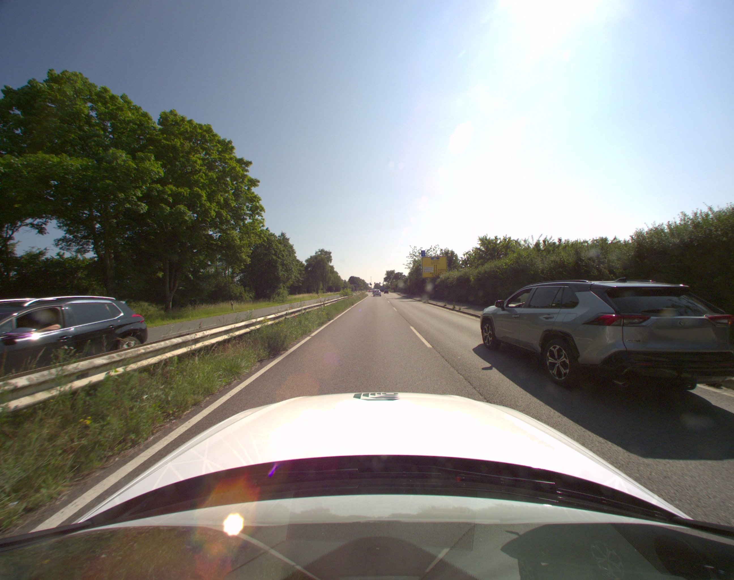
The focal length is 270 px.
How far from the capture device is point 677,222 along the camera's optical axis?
796cm

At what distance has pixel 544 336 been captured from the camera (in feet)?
15.4

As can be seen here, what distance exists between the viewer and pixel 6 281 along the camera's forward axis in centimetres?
1863

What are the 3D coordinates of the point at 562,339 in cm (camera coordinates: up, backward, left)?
(-78, -425, -294)

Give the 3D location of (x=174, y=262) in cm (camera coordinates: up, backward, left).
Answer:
(217, -2303, 1658)

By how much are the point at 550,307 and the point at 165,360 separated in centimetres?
619

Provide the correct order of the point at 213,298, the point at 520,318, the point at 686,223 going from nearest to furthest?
the point at 520,318 → the point at 686,223 → the point at 213,298

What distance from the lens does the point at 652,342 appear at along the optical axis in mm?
2965

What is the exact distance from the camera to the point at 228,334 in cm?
617

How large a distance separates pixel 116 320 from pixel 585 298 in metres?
9.07

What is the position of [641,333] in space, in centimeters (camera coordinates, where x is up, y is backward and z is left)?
(-49, -307, -301)

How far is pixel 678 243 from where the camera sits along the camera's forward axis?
7.46 meters

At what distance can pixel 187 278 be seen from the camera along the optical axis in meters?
25.1

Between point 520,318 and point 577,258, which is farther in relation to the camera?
point 577,258

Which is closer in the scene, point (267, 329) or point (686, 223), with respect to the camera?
point (267, 329)

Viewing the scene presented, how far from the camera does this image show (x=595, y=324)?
3.63 meters

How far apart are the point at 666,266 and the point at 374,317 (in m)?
11.1

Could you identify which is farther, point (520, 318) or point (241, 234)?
point (241, 234)

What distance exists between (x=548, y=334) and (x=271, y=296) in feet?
145

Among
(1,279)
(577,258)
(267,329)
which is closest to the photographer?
(267,329)

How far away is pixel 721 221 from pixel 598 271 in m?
3.90

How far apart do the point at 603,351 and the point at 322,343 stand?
632 cm

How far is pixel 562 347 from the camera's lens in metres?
4.25
